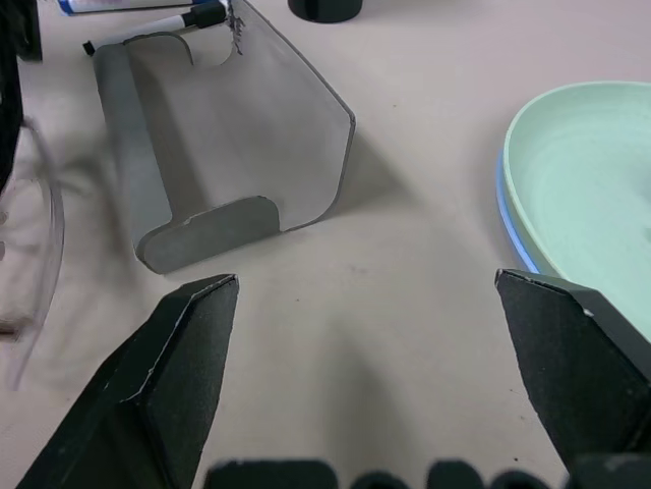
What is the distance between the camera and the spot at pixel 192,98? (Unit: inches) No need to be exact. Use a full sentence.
From the viewpoint of this photo, the spot at pixel 192,98 is 9 inches away.
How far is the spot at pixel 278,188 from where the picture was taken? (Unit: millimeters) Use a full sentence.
The spot at pixel 278,188 is at a depth of 189 millimeters.
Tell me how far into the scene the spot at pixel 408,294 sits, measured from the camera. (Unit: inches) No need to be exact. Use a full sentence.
The spot at pixel 408,294 has a depth from the camera of 6 inches.
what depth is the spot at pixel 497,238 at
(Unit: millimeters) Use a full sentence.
The camera is separated from the spot at pixel 497,238 by 177 millimeters.
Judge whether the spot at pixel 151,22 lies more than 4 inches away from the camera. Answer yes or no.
yes
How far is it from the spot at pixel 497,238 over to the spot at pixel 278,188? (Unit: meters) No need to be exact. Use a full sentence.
The Euclidean distance from the spot at pixel 497,238 to the spot at pixel 278,188 measures 0.10 meters.
